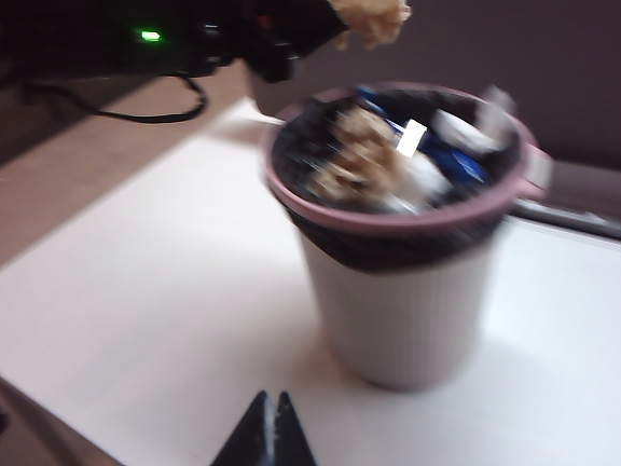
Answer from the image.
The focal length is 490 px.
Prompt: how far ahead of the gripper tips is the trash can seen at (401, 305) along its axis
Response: 10.8 in or so.

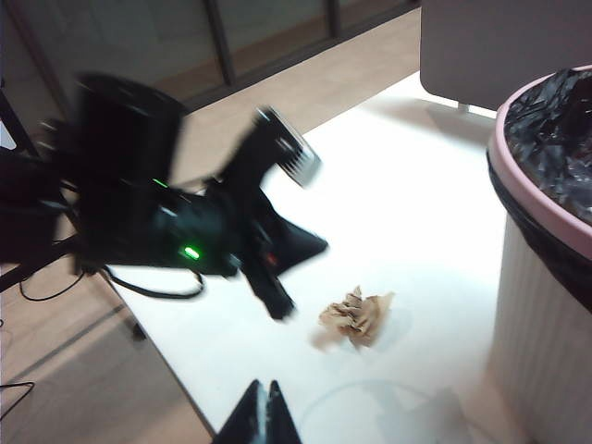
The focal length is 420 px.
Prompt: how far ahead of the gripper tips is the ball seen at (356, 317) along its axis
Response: 11.2 in or so.

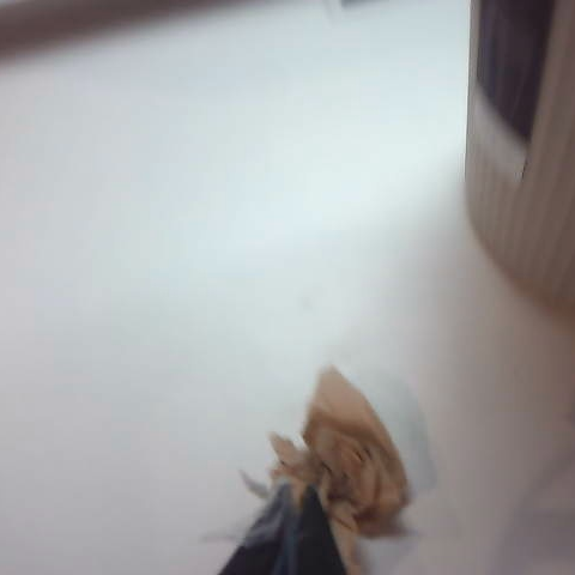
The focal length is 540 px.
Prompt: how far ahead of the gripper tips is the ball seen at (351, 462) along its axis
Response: 3.8 in or so.

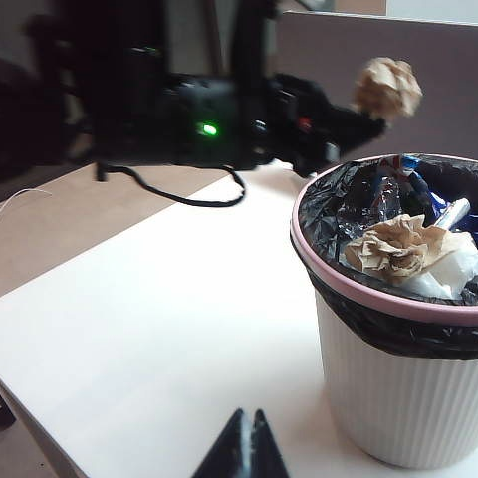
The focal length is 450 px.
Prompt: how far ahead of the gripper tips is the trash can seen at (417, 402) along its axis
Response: 8.0 in or so.

